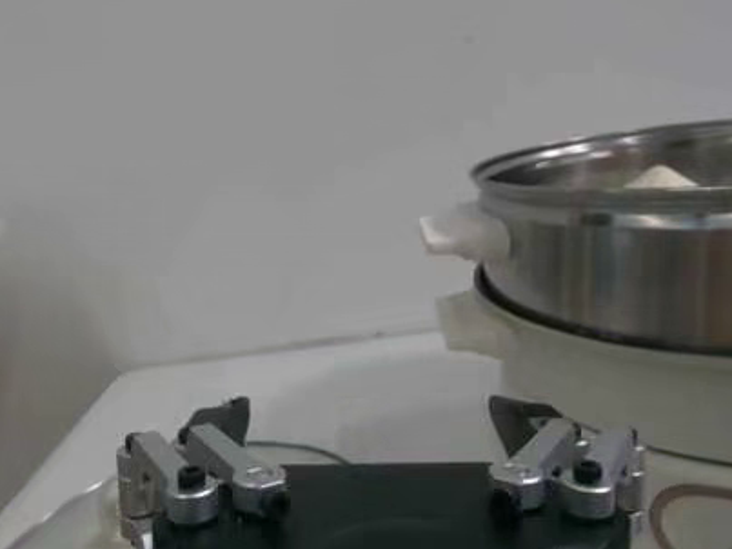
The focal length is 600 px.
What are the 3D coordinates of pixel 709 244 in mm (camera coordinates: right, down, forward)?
(139, -12, 247)

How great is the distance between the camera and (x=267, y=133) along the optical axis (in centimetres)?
65.7

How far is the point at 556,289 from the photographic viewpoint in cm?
30.5

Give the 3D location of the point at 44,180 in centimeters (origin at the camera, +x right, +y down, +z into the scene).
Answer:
(-36.5, -10.6, 65.6)

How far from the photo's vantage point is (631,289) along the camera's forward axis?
0.891ft

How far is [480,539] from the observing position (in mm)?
144

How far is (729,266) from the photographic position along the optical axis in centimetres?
24.6

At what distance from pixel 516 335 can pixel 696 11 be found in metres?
0.516

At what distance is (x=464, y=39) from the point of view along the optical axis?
64.1 centimetres

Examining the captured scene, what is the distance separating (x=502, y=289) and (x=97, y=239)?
51.3 centimetres

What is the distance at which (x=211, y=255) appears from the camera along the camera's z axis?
0.692 m

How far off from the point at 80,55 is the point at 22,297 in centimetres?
29.1

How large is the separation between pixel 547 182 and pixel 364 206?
0.885ft

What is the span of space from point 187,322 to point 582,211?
1.785ft

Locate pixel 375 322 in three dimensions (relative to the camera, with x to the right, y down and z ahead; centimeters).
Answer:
(1.0, 5.8, 72.5)

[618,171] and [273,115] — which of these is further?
[273,115]

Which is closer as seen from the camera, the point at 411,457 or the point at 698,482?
the point at 698,482

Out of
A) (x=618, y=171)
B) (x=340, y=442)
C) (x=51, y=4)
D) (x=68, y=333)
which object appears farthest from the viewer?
(x=68, y=333)

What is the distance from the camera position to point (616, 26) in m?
0.646

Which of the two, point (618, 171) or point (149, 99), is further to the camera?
point (149, 99)

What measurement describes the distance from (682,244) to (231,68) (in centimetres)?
51.7

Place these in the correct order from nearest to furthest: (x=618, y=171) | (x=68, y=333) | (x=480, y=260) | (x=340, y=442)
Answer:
(x=480, y=260) < (x=618, y=171) < (x=340, y=442) < (x=68, y=333)

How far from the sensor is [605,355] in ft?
0.942
